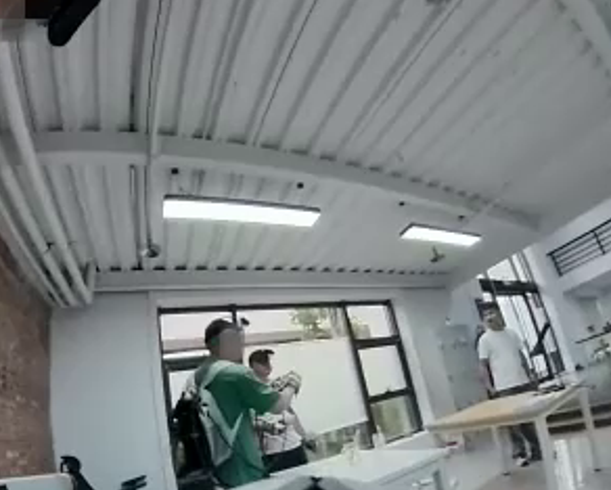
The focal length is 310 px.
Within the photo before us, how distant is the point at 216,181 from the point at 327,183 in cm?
86.6

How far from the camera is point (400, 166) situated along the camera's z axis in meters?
2.817

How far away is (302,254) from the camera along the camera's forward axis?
3.881 m

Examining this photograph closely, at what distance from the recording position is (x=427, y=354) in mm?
4221

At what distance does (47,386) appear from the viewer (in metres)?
2.324

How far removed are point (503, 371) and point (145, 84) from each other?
12.354 ft

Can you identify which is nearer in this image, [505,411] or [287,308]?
[505,411]

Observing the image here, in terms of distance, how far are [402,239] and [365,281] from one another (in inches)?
36.50

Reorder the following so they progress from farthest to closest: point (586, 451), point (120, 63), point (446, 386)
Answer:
point (446, 386) > point (586, 451) > point (120, 63)

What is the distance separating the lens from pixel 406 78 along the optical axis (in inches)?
80.36

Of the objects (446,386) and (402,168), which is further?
(446,386)

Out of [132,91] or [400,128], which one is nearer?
[132,91]

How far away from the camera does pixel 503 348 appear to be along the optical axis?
276.4cm

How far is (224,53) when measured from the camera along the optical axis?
1.715m

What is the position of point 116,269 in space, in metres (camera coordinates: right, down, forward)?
(-2.089, 0.186, 3.247)

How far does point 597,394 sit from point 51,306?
678.7 centimetres

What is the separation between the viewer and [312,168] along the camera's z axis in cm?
245.1

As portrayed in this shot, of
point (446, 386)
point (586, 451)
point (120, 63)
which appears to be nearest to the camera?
point (120, 63)

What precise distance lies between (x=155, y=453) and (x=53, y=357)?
143.9cm

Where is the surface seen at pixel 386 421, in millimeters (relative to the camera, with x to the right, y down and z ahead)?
(1180, 2522, 3988)

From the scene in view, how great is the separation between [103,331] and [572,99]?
4975 millimetres

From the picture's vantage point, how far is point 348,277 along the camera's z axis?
4.545 m

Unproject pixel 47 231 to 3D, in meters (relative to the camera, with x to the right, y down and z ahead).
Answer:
(-2.159, -0.223, 2.315)
